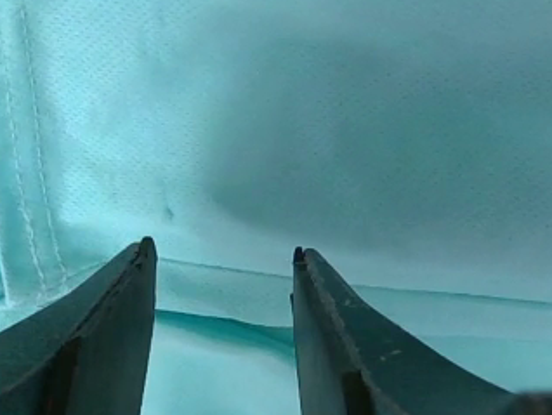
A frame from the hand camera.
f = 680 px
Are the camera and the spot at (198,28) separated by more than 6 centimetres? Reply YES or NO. YES
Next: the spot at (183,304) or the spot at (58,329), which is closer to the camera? the spot at (58,329)
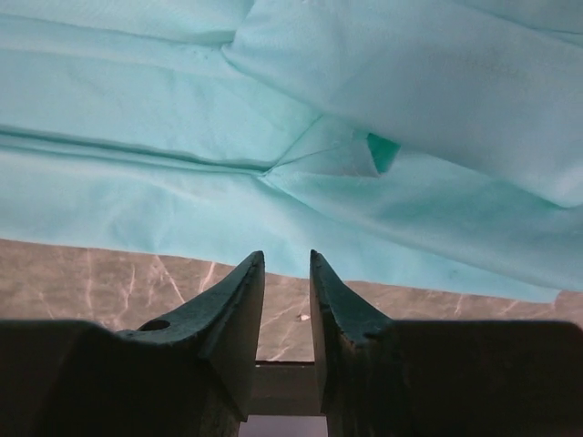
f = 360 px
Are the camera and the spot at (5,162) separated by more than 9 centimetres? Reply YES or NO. YES
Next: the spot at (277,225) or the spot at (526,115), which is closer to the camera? the spot at (526,115)
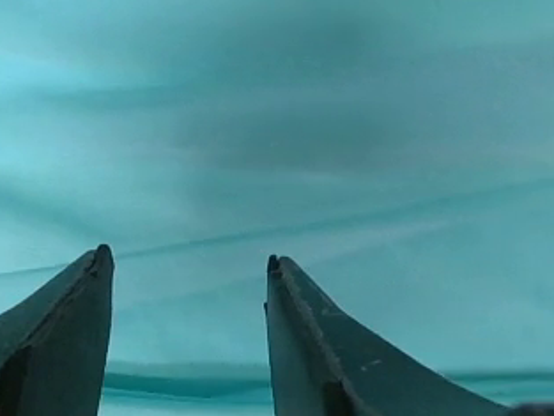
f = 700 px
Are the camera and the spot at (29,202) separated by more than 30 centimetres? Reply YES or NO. NO
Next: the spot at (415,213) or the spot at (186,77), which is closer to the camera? the spot at (186,77)
